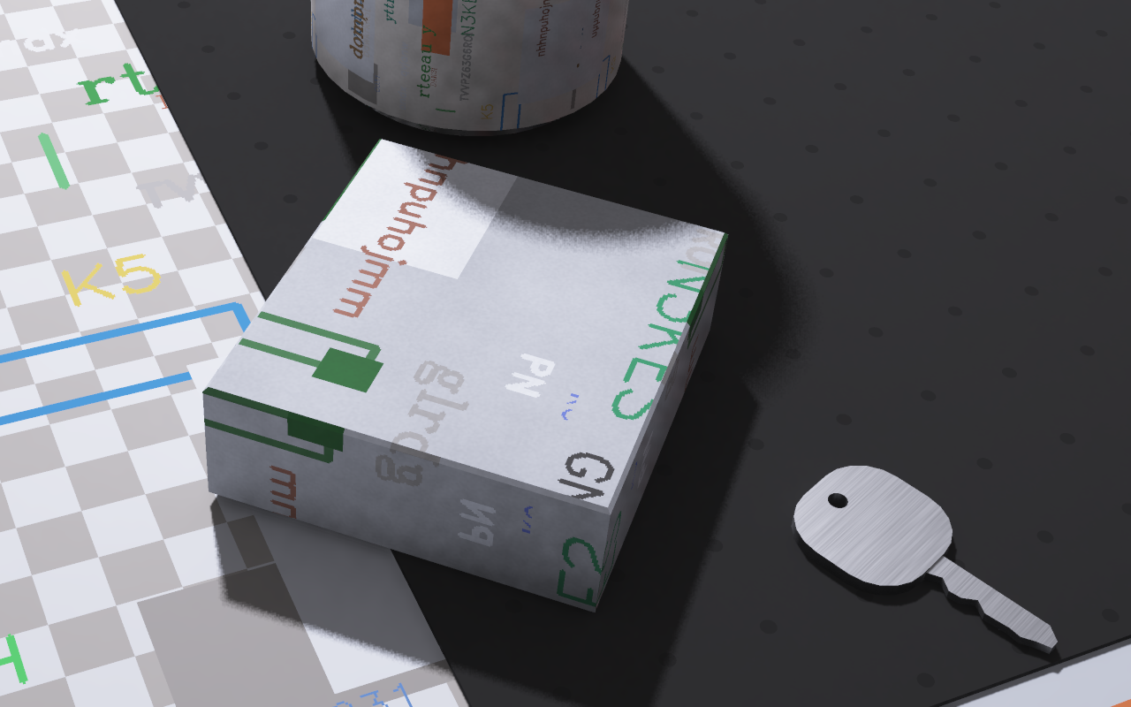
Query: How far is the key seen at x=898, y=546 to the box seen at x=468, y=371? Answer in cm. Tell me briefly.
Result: Approximately 9 centimeters.
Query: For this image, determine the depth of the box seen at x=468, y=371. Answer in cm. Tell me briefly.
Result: About 34 centimeters.
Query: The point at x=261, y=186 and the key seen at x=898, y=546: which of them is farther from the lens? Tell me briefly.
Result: The point at x=261, y=186, by depth.
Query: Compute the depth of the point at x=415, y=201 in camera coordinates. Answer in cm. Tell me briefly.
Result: The depth is 37 centimeters.
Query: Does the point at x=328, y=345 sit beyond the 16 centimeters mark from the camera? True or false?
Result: true
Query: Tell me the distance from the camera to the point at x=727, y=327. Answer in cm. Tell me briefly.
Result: 40 centimeters.
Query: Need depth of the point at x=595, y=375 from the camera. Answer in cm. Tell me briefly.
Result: I'd estimate 34 centimeters.
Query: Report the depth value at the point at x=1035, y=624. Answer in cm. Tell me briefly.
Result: 34 centimeters from the camera.
